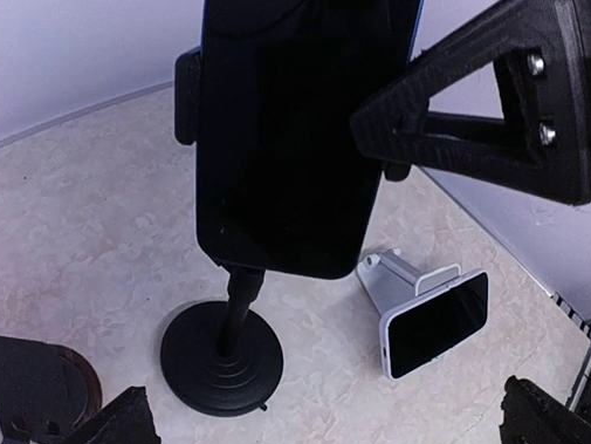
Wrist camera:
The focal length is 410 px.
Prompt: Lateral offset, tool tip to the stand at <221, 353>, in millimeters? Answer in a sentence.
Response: The left/right gap between the gripper fingers and the stand at <221, 353> measures 88 mm to the left.

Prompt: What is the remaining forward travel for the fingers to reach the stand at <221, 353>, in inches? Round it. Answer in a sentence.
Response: Measured along the approach axis, the fingertips are short of the stand at <221, 353> by 7 in.

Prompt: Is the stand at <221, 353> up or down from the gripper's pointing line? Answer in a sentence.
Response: In the gripper's own frame, the vertical direction toward the stand at <221, 353> is down.

